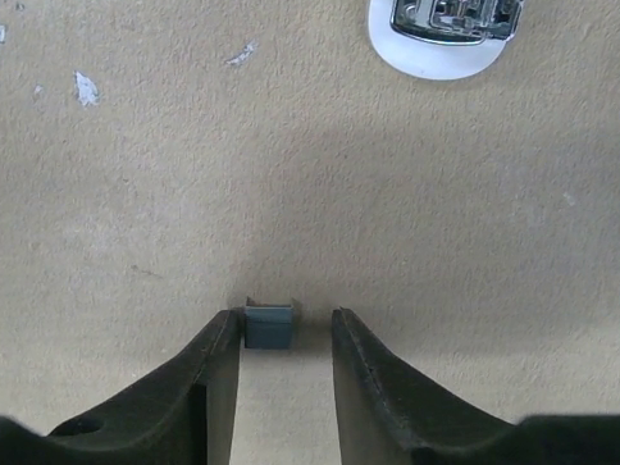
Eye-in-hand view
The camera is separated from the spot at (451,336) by 155 millimetres.
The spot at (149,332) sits 151 millimetres from the camera.
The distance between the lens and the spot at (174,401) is 83 millimetres.
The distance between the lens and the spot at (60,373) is 156 millimetres.
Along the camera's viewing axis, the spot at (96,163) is 133 millimetres out.
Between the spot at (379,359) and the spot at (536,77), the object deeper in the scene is the spot at (536,77).
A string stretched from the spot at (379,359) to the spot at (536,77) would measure 74 millimetres.
